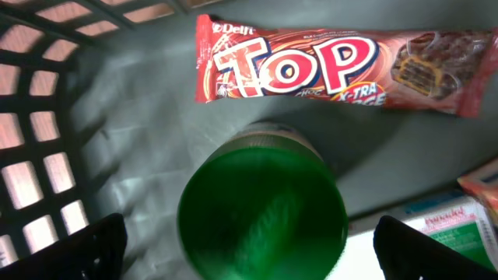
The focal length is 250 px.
How much further along its pointing direction must the tool tip go to reach the level of the red snack packet located at (x=393, y=69) in inches? Digits only.
3.0
How far to the side of the end effector does the red snack packet located at (x=393, y=69) lie in inches?
right 3.2
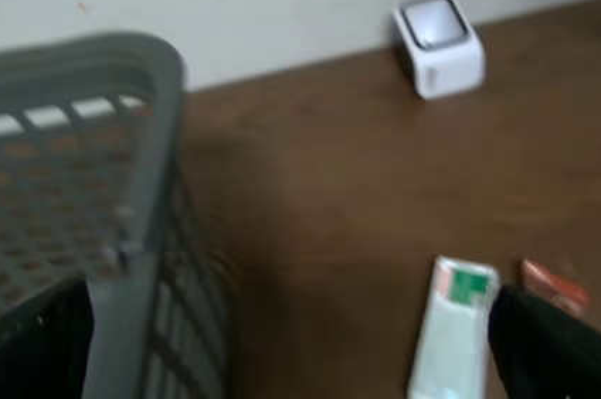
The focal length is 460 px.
How much further along its pointing direction must the tool tip go to reach the level of the grey basket located at (x=10, y=191) in inches? Digits only.
9.9
How far to the side of the end effector does the grey basket located at (x=10, y=191) lie in inches?
left 9.2
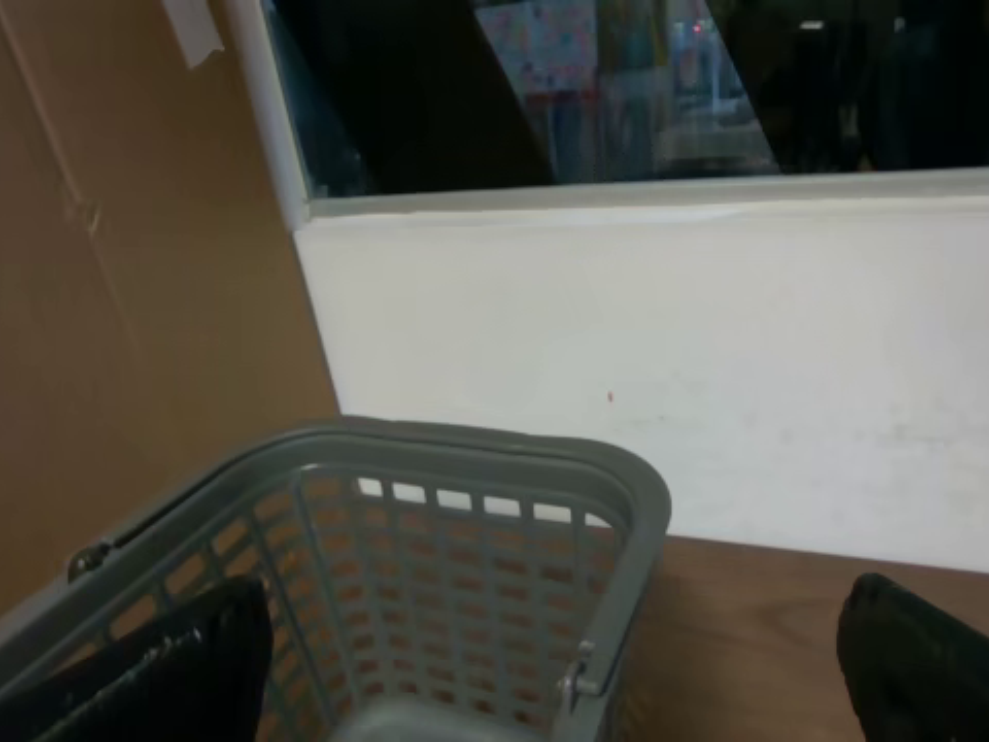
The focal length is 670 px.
How much further along its pointing direction must the tool tip go to reach the level of the grey basket located at (x=450, y=547) in inches? Digits only.
10.9
How far to the side of the end effector does the grey basket located at (x=450, y=547) lie in inches?
left 2.7
